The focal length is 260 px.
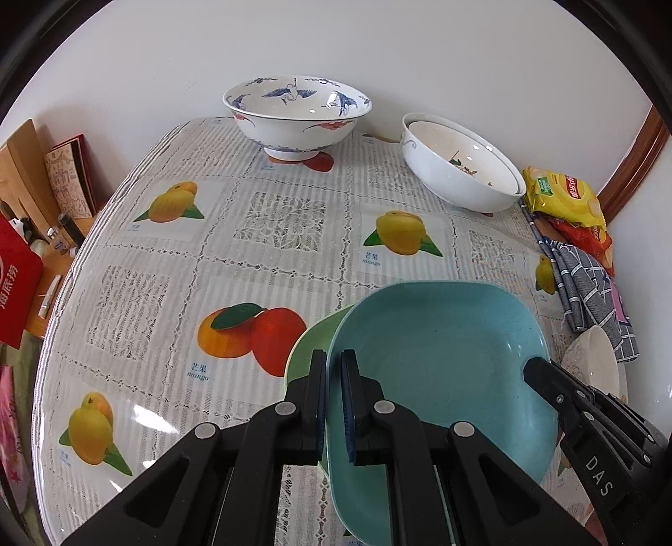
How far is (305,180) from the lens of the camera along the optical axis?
0.27 metres

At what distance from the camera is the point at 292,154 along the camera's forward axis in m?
0.28

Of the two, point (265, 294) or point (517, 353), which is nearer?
point (517, 353)

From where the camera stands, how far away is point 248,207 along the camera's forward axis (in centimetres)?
24.0

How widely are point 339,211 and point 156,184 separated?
0.741 feet

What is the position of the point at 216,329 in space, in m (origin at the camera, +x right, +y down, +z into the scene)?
(-0.087, 0.028, 0.179)

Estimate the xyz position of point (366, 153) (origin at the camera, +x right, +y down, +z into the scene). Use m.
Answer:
(0.050, -0.201, 0.332)

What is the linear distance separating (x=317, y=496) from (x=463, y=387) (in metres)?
0.12

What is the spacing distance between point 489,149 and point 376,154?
196 millimetres

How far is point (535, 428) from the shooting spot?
4.22 inches

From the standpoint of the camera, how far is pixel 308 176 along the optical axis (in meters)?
0.28

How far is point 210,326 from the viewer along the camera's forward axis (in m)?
0.18

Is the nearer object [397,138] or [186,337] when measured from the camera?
[186,337]

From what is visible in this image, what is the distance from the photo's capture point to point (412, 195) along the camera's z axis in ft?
0.97

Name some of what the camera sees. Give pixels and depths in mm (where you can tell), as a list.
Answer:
- teal plate [437,361]: 141 mm
- green plate [311,344]

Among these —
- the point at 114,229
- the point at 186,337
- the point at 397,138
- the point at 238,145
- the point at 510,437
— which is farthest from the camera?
the point at 397,138

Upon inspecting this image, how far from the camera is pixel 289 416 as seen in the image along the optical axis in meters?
0.07

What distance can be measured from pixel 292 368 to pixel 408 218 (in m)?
0.20
